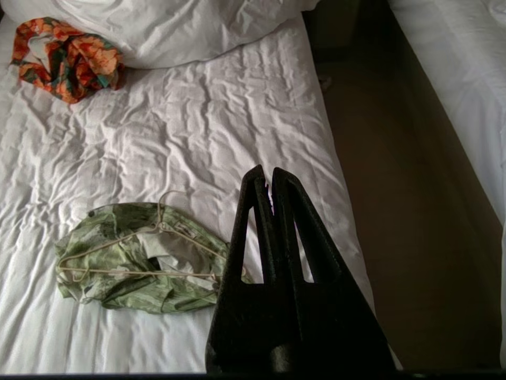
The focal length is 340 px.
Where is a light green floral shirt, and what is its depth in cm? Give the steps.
Pixel: (137, 259)
Opposite edges: (134, 309), (146, 202)
Size in the image = √((146 - 134)² + (309 - 202)²) = 108 px
True size ≈ 24.9 cm
Distance = focal length · true size / size in the image = 340 · 24.9 / 108 = 78.4 cm
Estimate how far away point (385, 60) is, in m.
2.01
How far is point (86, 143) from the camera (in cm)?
99.3
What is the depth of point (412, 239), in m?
1.43
